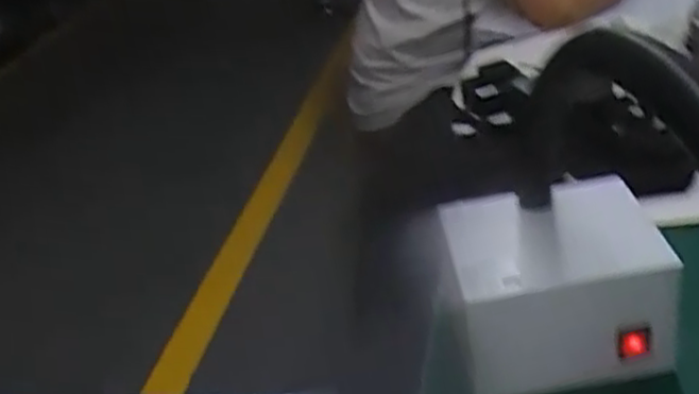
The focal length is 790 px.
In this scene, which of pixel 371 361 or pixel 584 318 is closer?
pixel 584 318

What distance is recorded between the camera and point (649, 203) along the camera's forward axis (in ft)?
2.534

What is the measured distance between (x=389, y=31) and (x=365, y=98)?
15.0 centimetres

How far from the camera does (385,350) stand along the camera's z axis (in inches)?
63.77

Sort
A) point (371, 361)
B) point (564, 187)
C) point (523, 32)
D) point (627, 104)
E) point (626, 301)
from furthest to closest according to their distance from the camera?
point (371, 361), point (523, 32), point (627, 104), point (564, 187), point (626, 301)

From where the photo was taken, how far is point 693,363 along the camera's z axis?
0.628 metres

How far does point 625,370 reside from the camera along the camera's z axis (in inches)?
23.05

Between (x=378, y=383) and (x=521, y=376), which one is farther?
(x=378, y=383)

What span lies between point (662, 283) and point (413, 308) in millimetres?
983

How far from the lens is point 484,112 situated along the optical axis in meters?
0.998

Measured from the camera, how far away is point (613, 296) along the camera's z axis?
55.1 cm

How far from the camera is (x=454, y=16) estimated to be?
4.189 feet

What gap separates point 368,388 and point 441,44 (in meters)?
0.753

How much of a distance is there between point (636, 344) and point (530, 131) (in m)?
0.395

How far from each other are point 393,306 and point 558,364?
95.7 cm

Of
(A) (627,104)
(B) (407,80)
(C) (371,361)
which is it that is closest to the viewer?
(A) (627,104)

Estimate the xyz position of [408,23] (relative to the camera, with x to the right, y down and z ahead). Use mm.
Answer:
(102, -297, 1360)

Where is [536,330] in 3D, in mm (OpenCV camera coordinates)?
(135, 97, 565)

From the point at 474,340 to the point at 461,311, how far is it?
29 millimetres

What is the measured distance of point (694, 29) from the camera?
821 millimetres

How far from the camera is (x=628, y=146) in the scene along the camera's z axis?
0.846 meters

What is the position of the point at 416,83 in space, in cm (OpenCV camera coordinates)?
(12.1, -20.4, 141.9)
